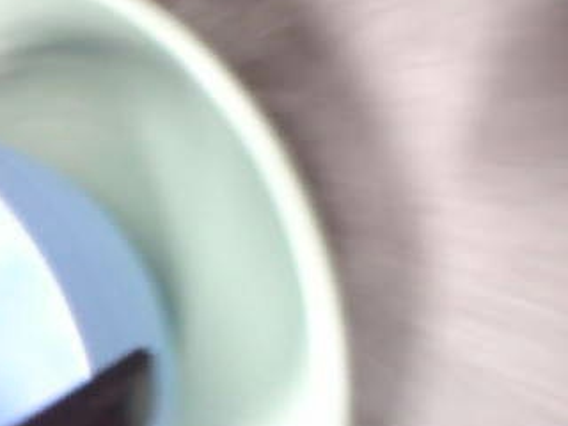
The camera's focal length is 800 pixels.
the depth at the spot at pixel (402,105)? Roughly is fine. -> 8 inches
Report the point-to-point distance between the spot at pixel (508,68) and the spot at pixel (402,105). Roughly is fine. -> 1 inch
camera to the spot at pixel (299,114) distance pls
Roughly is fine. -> 8 inches
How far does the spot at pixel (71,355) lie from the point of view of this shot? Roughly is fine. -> 9 inches
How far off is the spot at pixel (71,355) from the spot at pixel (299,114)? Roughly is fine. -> 4 inches
